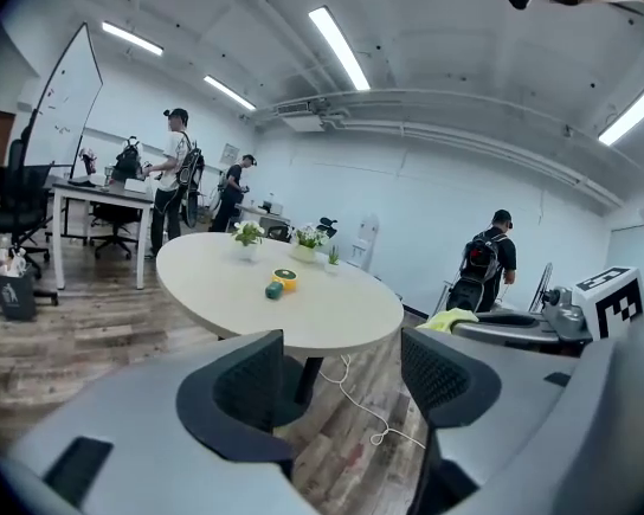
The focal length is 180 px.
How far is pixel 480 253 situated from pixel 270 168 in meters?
4.967

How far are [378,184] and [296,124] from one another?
8.178 ft

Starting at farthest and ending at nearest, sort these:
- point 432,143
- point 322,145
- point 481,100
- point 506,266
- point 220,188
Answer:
1. point 322,145
2. point 220,188
3. point 432,143
4. point 481,100
5. point 506,266

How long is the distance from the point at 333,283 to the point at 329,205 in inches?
119.67

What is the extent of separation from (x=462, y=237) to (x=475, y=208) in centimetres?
52.1

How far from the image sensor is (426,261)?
258.1 cm

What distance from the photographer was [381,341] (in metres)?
0.434

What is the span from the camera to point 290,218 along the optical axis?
407.0cm

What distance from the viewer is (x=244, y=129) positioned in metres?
4.362

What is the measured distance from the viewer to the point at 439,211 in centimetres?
246.7

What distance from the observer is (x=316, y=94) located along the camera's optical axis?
2.920 m

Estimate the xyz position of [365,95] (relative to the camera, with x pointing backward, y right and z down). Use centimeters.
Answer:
(-241.3, 70.1, -288.6)

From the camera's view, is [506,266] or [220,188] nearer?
[506,266]

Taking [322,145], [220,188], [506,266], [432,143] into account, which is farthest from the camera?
[322,145]

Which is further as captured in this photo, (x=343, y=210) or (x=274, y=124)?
(x=274, y=124)

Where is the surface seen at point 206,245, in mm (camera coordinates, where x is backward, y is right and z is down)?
(-696, -485, -44)

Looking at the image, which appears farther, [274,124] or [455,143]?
[274,124]

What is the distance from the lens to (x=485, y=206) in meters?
2.072

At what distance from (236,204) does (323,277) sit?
11.387ft

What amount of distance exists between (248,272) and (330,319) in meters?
0.317

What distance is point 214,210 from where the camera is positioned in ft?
11.232

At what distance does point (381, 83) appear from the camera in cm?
213.4

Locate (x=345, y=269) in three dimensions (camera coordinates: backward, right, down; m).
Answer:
(-1.011, 0.130, 0.068)
